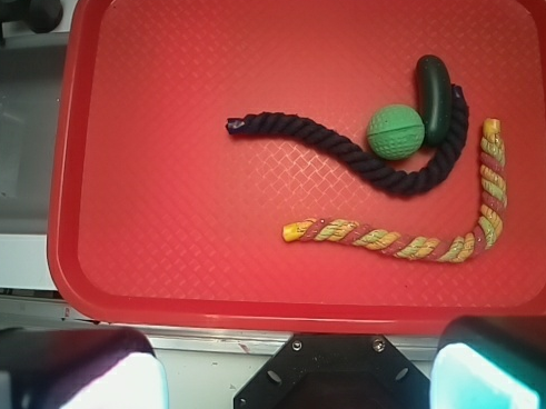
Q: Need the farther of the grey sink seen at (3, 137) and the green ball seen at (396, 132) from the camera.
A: grey sink
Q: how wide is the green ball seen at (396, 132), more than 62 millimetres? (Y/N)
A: N
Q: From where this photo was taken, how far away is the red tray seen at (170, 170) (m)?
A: 0.300
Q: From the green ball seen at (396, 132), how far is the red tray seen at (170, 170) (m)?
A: 0.179
